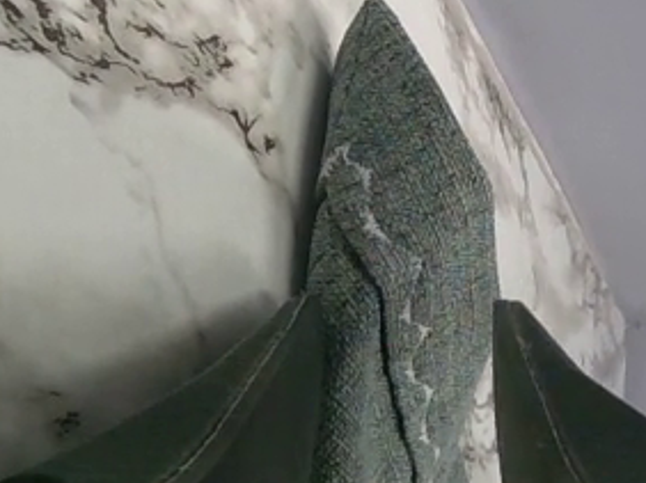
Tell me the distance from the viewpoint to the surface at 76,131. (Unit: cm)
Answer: 11 cm
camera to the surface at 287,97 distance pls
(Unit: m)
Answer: 0.16 m
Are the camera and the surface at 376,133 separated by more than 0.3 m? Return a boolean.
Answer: false
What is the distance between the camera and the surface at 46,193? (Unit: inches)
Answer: 4 in
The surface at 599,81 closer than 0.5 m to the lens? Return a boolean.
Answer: true
